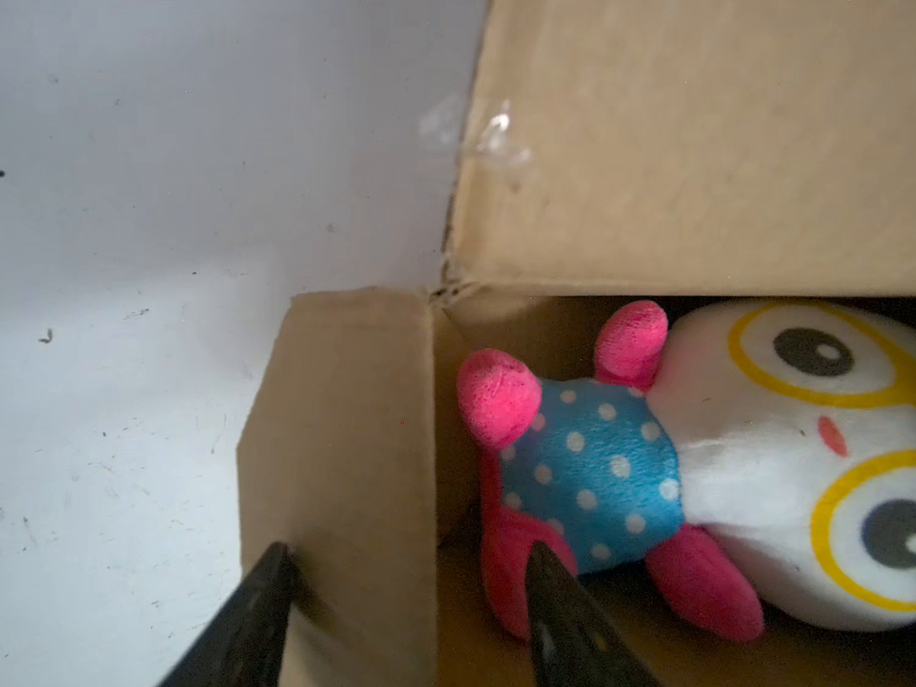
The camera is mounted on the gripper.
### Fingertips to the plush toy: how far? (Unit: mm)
I'd put it at 133 millimetres.

